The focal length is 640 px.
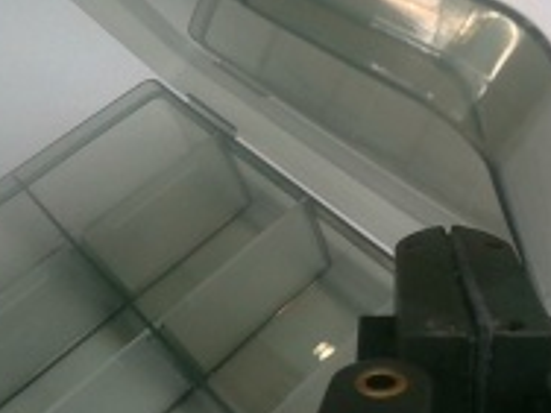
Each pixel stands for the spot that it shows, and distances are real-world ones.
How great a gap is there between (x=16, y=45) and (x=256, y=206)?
19.9 centimetres

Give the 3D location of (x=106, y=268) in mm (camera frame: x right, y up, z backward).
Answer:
(-56, -22, -232)

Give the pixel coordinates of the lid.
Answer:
[385, 65]

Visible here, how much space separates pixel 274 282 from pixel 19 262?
11.3cm

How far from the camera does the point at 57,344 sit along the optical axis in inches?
9.64

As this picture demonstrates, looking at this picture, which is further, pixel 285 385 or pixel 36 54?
pixel 36 54

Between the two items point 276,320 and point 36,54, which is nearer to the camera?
point 276,320

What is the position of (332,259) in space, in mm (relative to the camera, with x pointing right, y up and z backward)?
(22, -20, -242)

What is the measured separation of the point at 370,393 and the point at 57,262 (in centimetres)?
17.5

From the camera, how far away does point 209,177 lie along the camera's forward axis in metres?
0.250

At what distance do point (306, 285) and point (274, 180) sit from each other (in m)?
0.041

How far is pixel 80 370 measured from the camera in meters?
0.244

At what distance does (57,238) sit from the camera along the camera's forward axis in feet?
0.919

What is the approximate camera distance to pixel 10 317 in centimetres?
22.6

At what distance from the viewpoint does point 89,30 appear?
15.09 inches

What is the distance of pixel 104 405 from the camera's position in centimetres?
20.0

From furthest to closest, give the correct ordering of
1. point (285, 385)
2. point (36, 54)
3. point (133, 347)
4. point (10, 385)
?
point (36, 54), point (10, 385), point (285, 385), point (133, 347)

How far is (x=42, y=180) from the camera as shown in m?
0.258
